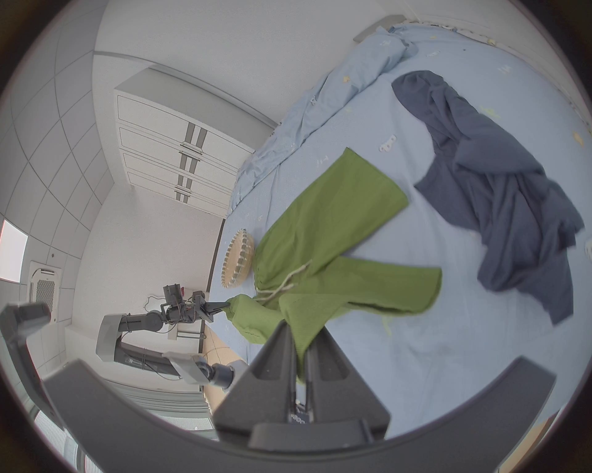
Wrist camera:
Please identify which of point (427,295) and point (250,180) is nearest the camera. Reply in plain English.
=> Point (427,295) is nearer.
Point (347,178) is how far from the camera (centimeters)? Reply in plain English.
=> About 37 cm from the camera.
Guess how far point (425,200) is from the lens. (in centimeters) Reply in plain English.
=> The camera is 22 cm from point (425,200).
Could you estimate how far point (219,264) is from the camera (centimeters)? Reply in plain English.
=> It's roughly 114 cm from the lens.
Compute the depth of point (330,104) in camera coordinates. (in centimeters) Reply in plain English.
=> 51 cm or so.
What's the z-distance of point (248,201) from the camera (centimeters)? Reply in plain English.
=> It's 101 cm away.
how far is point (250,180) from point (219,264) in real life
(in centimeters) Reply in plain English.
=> roughly 66 cm
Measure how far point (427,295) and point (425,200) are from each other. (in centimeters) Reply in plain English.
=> Around 15 cm.
